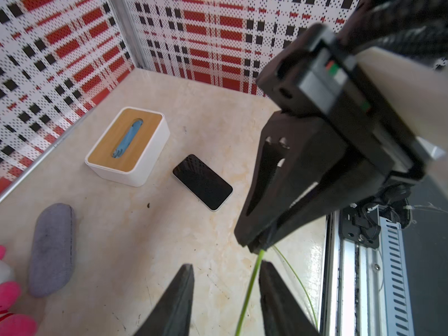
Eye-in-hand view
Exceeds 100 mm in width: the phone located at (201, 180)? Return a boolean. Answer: False
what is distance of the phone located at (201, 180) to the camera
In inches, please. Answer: 17.7 in
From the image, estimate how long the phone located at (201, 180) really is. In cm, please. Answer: 14.3 cm
